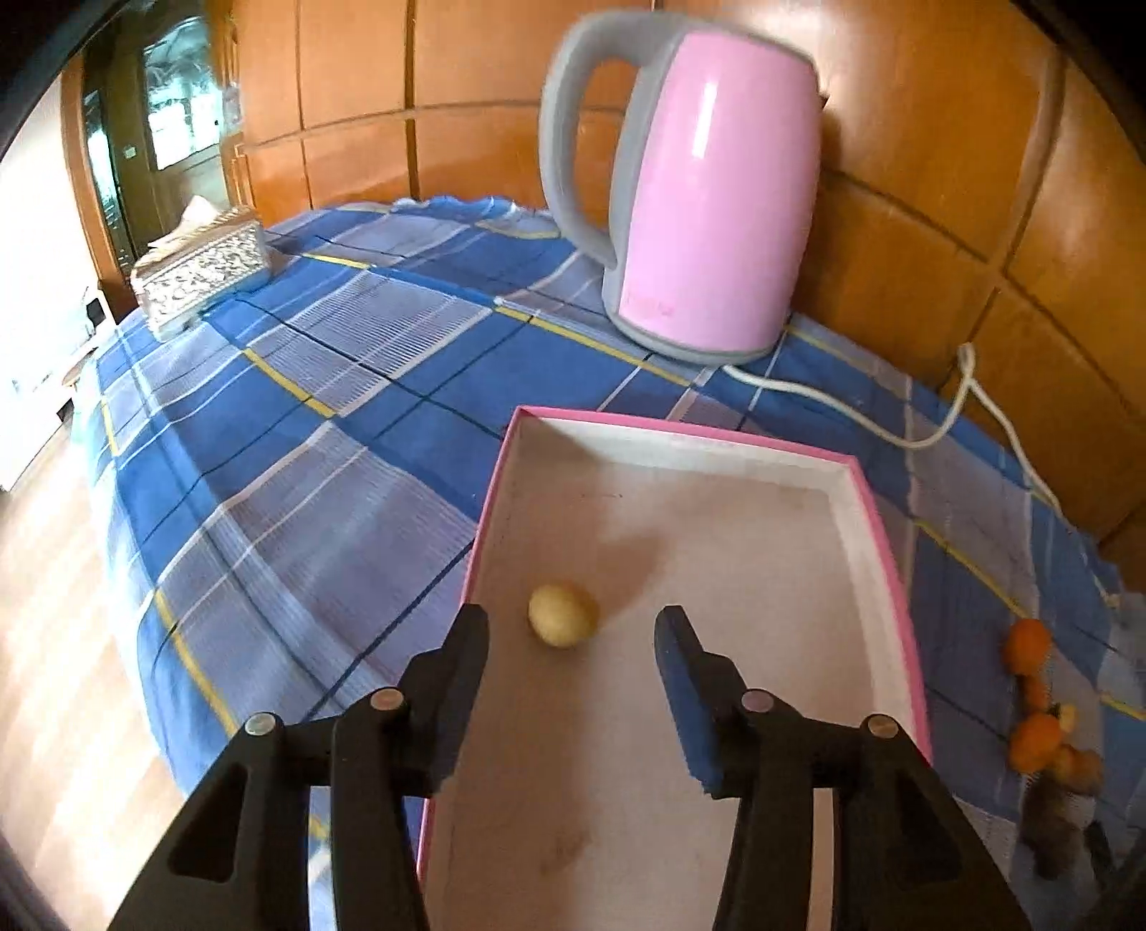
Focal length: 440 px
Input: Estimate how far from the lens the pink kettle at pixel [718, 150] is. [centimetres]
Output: Maybe 17.8 centimetres.
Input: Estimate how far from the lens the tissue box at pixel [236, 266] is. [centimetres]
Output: Maybe 32.9 centimetres.
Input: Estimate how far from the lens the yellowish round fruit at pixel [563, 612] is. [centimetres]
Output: Maybe 15.1 centimetres.
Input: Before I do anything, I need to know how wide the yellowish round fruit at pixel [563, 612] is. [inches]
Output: Somewhere near 1.0 inches.
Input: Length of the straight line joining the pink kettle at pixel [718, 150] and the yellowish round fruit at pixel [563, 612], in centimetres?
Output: approx 25.1 centimetres
